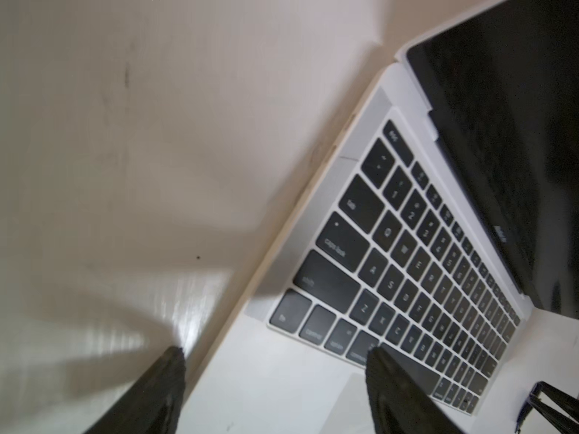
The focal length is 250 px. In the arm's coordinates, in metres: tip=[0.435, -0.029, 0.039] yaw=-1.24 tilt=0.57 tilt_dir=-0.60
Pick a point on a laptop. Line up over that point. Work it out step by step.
Laptop: pixel (397, 261)
Where the gripper would land: (259, 335)
Offset right in the image: about 0.083 m
Offset up in the image: about 0.021 m
Image right, in the arm's axes = (cos(yaw), sin(yaw)) = (cos(-1.24), sin(-1.24)) = (0.325, -0.946)
Image up, in the arm's axes = (-sin(yaw), cos(yaw)) = (0.946, 0.325)
Move = offset right * image right + offset up * image up = 0.083 * (0.325, -0.946) + 0.021 * (0.946, 0.325) = (0.047, -0.072) m
Goal = tip + move = (0.435, -0.029) + (0.047, -0.072) = (0.482, -0.101) m
Length of the move = sqrt(0.047^2 + (-0.072)^2) = 0.086 m
Lined up before the move (within 0.02 m)? 0.086 >= 0.02, so no
